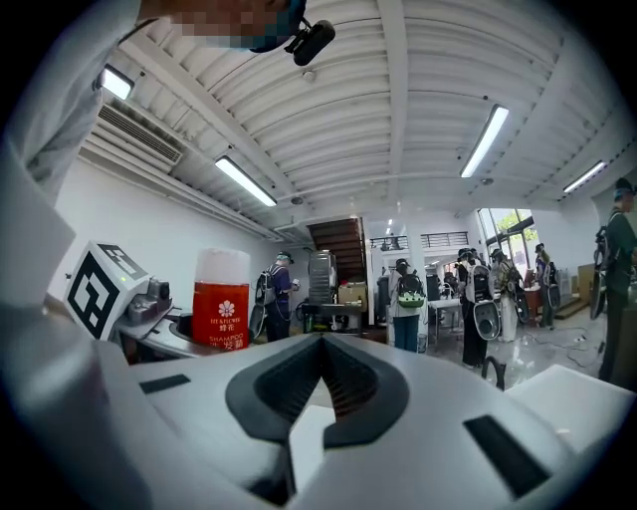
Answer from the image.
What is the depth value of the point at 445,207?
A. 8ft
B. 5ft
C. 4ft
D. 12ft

A. 8ft

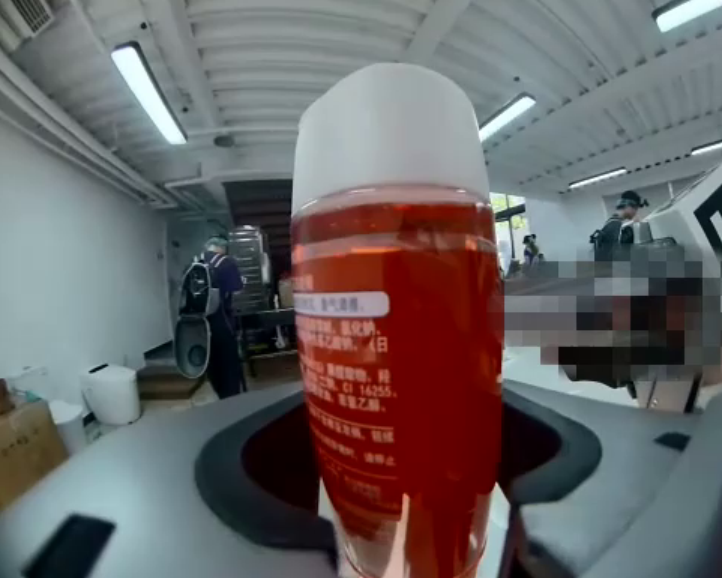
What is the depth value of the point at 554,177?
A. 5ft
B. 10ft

B. 10ft

